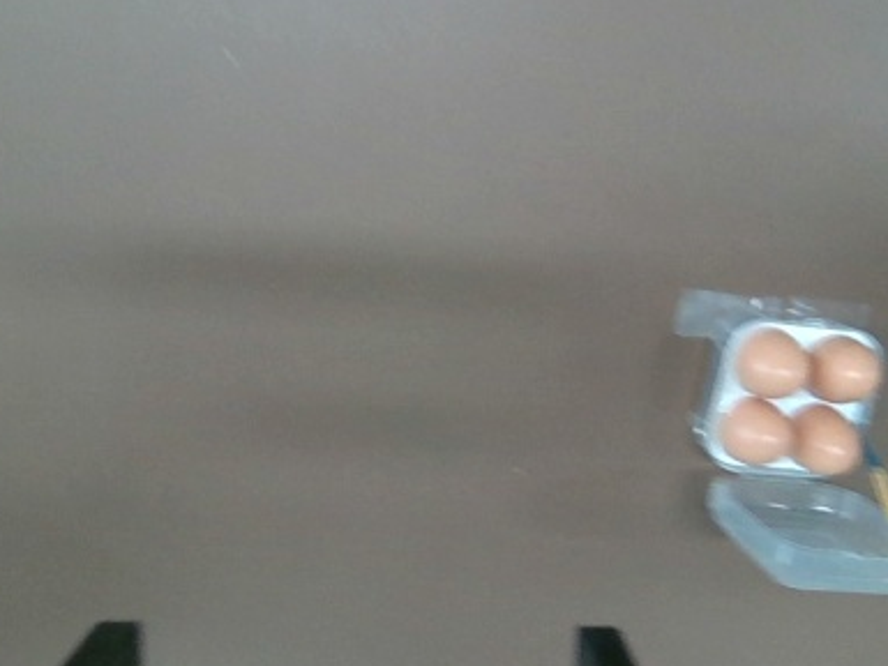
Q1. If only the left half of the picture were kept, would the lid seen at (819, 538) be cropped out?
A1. Yes.

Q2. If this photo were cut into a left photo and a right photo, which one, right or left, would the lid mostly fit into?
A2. Right.

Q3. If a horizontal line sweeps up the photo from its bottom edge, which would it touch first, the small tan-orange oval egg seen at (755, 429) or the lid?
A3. The lid.

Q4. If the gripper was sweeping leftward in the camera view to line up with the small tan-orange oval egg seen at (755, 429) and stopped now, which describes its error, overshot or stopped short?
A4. Overshot.

